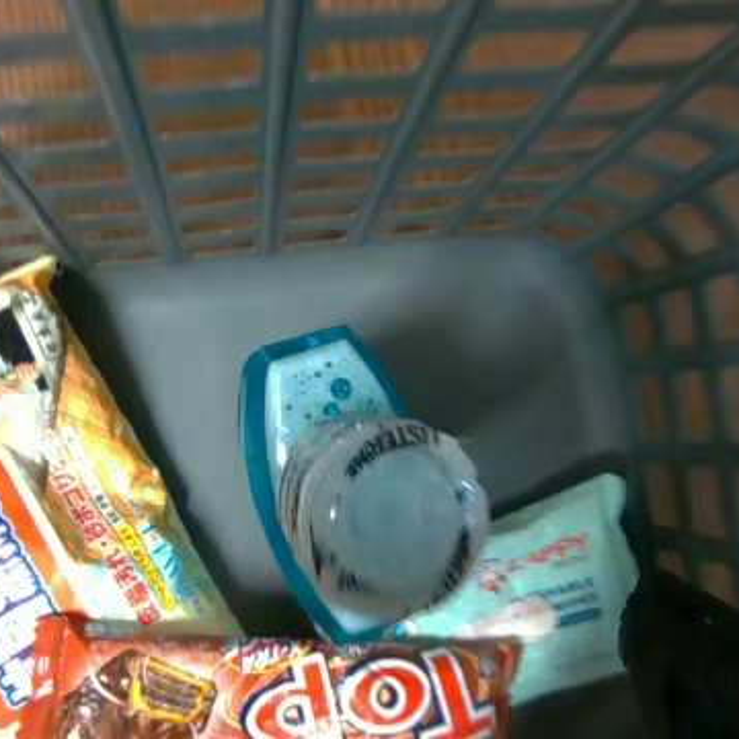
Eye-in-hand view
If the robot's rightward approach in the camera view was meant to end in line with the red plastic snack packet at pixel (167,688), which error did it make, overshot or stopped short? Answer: overshot
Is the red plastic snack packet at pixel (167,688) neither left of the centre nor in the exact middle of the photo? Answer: no
